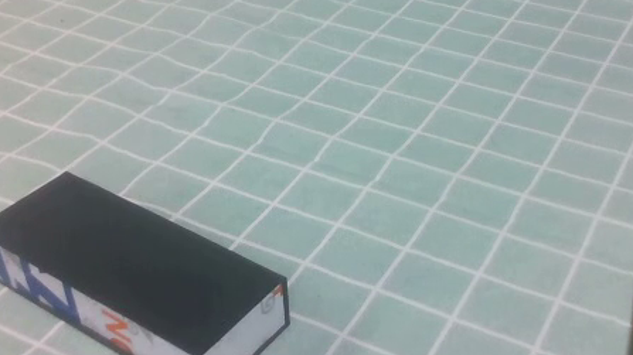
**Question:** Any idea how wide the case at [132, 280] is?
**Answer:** approximately 7.4 centimetres

